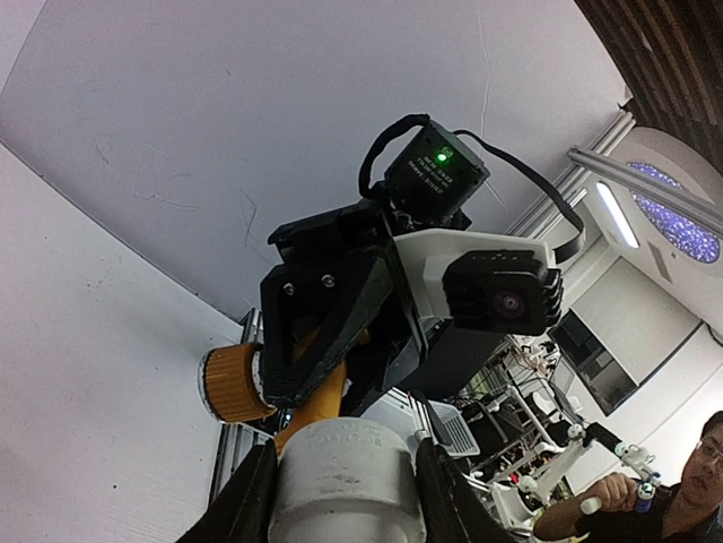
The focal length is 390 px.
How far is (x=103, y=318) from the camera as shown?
0.510 m

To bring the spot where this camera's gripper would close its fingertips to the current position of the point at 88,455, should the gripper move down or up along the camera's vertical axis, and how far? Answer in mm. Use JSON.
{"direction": "down", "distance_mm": 174}

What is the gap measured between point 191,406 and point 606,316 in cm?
564.9

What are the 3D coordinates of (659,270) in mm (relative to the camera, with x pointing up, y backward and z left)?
(-79, -3836, -3917)

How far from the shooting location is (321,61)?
591 mm

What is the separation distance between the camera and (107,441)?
0.378 m

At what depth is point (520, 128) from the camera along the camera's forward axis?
0.669 meters

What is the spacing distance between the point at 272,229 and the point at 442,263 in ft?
1.886

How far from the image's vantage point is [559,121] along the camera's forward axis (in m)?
0.664

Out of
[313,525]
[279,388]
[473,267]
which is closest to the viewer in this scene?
[313,525]

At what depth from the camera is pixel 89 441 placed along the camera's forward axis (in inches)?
14.10

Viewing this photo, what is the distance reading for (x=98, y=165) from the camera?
62.3 cm

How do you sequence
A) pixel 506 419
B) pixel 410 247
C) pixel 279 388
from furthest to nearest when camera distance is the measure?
pixel 506 419 > pixel 410 247 > pixel 279 388

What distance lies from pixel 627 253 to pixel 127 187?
5871 mm

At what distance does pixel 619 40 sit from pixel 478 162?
2.483 m

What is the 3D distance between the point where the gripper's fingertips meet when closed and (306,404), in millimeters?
45

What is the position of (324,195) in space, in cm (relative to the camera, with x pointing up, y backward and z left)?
(12.9, -70.4, 5.1)

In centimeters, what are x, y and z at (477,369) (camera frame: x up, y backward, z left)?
(-47.6, -164.9, -56.9)

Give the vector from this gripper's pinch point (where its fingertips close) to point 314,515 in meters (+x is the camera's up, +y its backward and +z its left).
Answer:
(-0.001, 0.025, 0.008)

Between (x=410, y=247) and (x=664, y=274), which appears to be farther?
(x=664, y=274)

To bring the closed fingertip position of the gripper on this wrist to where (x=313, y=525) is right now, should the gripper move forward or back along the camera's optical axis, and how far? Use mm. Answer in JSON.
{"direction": "back", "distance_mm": 27}

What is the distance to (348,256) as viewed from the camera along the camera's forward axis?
0.580ft

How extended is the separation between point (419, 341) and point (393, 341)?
0.019 meters

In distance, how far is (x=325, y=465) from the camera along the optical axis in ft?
0.258

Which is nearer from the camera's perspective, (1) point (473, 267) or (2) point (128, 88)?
(1) point (473, 267)

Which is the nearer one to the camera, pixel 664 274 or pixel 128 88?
pixel 128 88

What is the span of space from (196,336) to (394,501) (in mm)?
650
